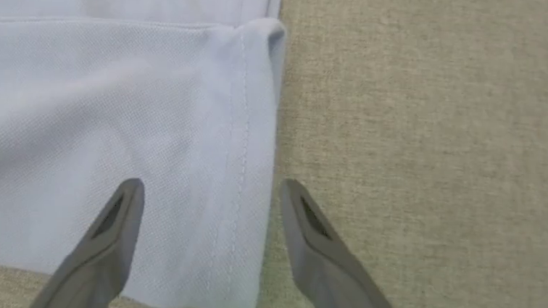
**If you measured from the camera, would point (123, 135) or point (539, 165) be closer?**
point (123, 135)

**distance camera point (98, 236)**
0.078 metres

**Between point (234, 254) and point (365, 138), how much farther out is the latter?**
0.027 metres

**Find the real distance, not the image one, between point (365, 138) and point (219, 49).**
0.069 metres

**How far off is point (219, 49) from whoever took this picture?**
0.148 metres

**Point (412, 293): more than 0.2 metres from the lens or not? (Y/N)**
N

